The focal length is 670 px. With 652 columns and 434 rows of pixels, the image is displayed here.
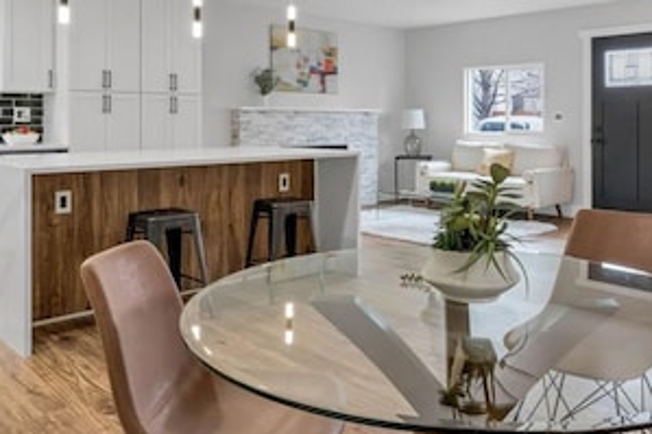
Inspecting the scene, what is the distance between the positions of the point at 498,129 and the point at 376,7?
2.27 metres

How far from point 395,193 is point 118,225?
5.54 metres

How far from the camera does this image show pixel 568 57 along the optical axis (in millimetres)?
7392

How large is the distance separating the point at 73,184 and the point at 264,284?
2.22 m

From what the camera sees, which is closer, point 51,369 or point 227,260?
point 51,369

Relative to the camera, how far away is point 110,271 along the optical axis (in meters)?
1.70

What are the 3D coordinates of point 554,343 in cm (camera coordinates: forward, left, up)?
(156, -54, -29)

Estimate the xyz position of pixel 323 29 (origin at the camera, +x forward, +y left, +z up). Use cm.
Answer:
(828, 1, 241)

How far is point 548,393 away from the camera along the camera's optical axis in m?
1.28

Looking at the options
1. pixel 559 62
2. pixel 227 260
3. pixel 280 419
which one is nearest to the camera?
pixel 280 419

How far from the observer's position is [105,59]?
5851mm

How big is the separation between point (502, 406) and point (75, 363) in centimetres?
275

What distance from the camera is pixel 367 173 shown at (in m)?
8.82

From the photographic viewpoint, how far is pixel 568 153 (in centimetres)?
752

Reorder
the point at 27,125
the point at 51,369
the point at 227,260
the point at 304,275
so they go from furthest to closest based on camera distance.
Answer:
1. the point at 27,125
2. the point at 227,260
3. the point at 51,369
4. the point at 304,275

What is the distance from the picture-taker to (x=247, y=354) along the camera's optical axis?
152cm

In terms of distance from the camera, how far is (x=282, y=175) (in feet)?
16.0

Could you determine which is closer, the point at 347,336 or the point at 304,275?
the point at 347,336

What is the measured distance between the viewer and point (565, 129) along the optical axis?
24.7 ft

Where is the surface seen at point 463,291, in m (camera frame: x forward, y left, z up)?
(1.90, -0.39, -0.20)

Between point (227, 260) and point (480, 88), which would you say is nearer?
point (227, 260)

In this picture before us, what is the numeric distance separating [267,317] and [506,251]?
0.69 meters

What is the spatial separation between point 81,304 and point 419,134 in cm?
606
